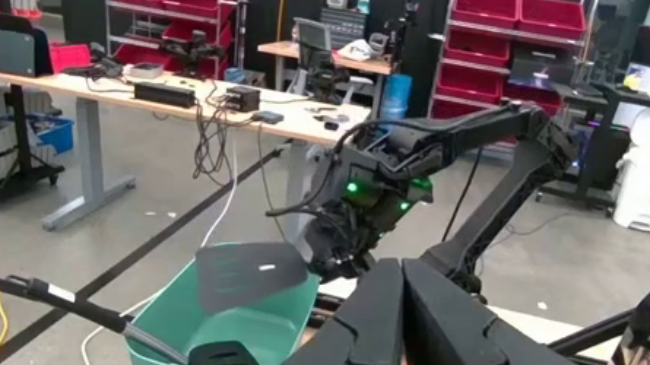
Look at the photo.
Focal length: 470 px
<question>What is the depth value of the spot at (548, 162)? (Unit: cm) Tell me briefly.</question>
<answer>Roughly 67 cm.</answer>
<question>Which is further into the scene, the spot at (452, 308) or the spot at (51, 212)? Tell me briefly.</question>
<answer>The spot at (51, 212), I'd say.</answer>
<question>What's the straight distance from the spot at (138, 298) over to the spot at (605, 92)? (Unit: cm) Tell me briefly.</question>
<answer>The distance is about 337 cm.</answer>
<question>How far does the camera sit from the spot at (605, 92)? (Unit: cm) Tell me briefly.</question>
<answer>The camera is 337 cm from the spot at (605, 92).</answer>
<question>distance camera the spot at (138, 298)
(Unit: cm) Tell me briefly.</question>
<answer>Estimated at 215 cm.</answer>
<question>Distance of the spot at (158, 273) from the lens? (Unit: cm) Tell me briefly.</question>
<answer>234 cm from the camera.</answer>
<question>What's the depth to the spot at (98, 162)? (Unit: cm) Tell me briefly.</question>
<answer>281 cm.</answer>
